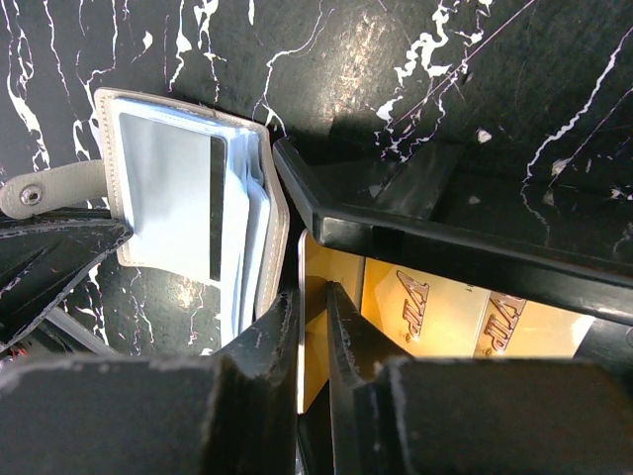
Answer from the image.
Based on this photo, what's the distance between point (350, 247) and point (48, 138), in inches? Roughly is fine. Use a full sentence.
The Euclidean distance from point (350, 247) to point (48, 138) measures 9 in.
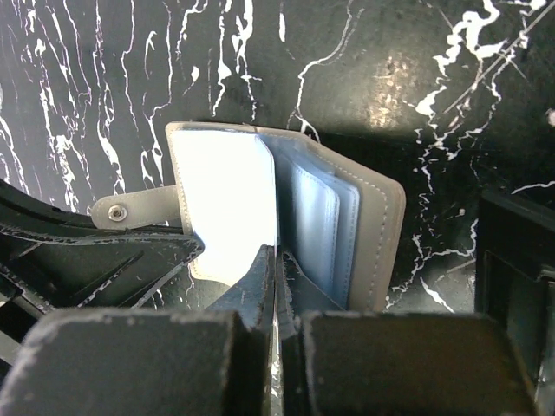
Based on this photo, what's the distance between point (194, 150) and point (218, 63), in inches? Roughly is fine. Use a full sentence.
The Euclidean distance from point (194, 150) to point (218, 63) measures 2 in.
